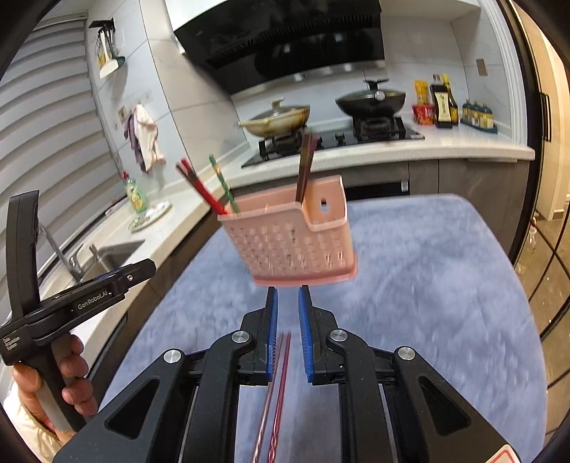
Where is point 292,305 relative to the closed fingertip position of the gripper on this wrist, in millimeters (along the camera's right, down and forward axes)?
(9, 65, 198)

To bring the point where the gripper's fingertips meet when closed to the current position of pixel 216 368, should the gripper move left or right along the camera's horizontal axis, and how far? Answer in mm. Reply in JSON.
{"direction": "left", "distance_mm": 24}

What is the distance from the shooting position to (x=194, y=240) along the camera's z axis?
25.54 inches

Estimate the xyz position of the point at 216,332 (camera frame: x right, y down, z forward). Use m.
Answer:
(-0.112, 0.150, 0.321)

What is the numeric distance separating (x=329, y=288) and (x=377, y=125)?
81.5 cm

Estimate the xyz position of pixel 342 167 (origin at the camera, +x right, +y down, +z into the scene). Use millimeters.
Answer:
(191, -241, 703)

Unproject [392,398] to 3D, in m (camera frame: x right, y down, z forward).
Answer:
(0.036, 0.054, 0.054)

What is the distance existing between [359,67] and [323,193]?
1022 mm

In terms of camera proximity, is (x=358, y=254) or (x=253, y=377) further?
(x=358, y=254)

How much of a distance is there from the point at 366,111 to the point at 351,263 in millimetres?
708

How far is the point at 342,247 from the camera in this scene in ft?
0.998

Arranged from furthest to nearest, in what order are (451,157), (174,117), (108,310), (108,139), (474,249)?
(108,139)
(174,117)
(451,157)
(108,310)
(474,249)

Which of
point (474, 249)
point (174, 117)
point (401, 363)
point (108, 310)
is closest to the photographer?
point (401, 363)

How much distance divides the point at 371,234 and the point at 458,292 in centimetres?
20.4

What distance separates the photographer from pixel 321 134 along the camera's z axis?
3.458 feet

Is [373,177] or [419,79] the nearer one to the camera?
[373,177]

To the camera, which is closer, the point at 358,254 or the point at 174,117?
the point at 358,254

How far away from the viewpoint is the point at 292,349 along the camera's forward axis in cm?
26.3

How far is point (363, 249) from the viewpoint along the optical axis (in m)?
0.376

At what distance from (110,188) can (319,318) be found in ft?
4.132

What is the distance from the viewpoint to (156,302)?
0.490m

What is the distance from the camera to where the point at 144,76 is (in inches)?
23.09

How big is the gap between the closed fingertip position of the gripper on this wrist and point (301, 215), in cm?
16.4

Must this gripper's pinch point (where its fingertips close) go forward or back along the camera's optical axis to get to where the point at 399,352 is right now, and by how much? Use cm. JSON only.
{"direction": "back", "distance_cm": 6.4}

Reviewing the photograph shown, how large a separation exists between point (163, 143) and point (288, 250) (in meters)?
0.825

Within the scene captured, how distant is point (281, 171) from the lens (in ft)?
2.471

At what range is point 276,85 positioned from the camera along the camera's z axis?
3.285 ft
